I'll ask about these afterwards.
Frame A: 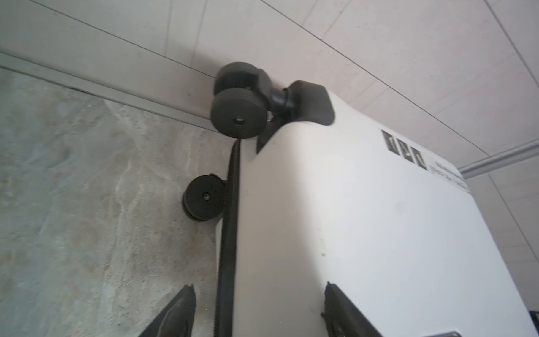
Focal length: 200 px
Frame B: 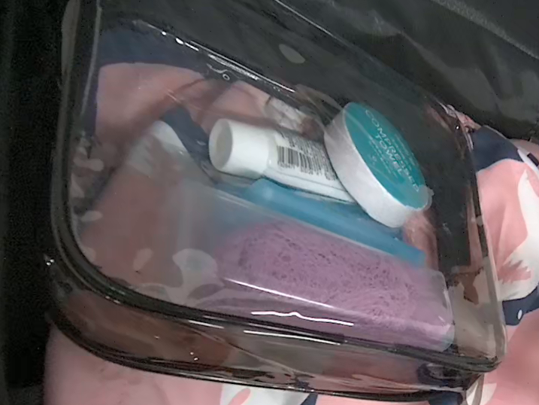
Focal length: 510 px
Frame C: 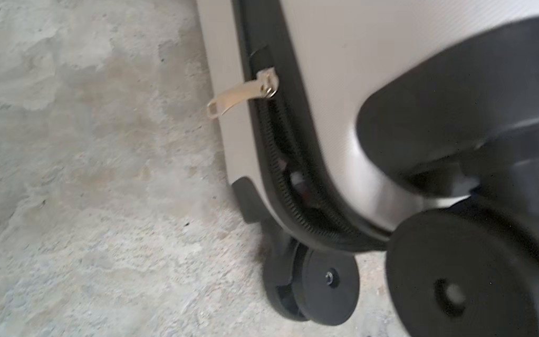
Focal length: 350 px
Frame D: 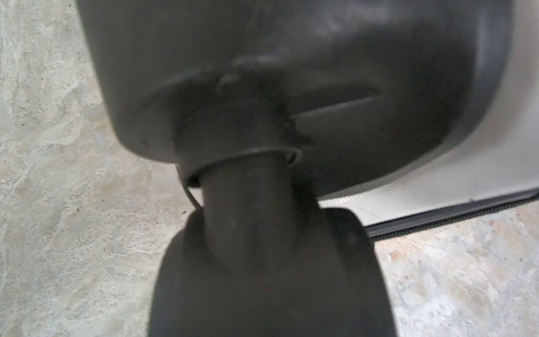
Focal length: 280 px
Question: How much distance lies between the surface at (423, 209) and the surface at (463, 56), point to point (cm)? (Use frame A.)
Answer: 30.2 cm.

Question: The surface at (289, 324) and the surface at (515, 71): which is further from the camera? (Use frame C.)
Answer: The surface at (289, 324).

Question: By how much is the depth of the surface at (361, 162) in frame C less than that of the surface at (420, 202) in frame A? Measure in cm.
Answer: 4.5 cm.

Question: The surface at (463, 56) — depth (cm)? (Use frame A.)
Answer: 34.6 cm.

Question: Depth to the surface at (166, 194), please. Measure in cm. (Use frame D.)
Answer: 24.8 cm.

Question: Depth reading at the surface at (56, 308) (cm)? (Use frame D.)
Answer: 23.2 cm.

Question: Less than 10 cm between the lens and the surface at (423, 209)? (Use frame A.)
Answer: No.

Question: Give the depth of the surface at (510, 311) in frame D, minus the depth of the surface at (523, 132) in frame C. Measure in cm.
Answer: 12.9 cm.

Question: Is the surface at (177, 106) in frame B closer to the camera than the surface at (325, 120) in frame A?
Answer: No.

